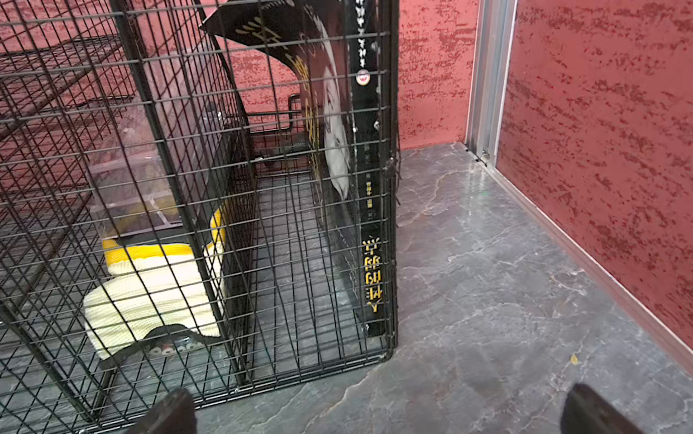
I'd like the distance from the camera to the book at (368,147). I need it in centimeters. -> 18.2
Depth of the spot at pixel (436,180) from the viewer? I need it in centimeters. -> 42.2
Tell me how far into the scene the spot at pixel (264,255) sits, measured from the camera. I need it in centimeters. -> 34.0
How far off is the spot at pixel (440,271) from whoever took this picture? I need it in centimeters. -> 31.0
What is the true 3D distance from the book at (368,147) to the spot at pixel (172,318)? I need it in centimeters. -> 15.1
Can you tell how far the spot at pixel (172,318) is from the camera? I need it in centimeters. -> 23.3
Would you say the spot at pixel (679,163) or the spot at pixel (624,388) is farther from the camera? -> spot at pixel (679,163)
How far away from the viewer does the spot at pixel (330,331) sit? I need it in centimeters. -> 27.0
